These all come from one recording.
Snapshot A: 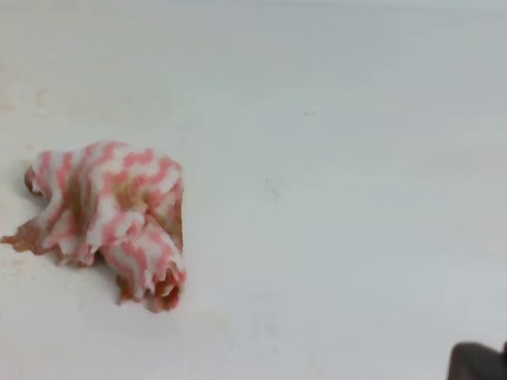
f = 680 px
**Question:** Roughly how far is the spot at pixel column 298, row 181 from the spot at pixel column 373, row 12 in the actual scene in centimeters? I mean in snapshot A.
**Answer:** About 25.7 centimetres.

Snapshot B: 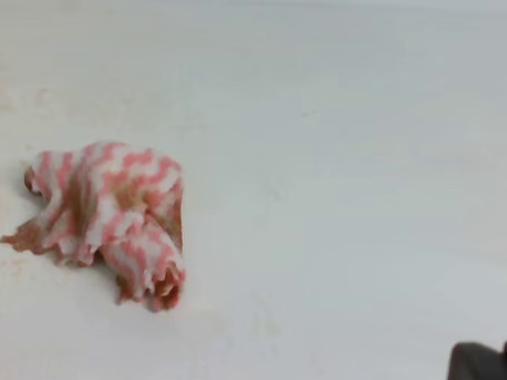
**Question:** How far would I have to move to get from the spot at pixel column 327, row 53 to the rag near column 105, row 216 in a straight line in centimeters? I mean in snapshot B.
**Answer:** About 28.2 centimetres.

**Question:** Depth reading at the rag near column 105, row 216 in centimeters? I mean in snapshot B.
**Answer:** About 34.8 centimetres.

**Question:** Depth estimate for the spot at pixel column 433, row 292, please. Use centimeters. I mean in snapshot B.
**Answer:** About 36.3 centimetres.

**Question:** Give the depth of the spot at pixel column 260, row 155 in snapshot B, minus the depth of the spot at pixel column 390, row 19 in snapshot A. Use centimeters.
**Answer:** -16.5 centimetres.

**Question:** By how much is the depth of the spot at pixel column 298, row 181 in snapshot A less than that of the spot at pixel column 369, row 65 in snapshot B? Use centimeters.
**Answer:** 12.2 centimetres.

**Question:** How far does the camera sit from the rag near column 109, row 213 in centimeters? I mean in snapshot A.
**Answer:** About 35.0 centimetres.

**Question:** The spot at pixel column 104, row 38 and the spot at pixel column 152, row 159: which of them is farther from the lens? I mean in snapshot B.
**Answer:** The spot at pixel column 104, row 38.

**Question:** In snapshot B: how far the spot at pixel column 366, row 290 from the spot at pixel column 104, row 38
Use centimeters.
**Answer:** About 31.6 centimetres.

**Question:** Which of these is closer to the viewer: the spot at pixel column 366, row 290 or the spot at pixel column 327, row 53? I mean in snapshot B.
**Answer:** The spot at pixel column 366, row 290.

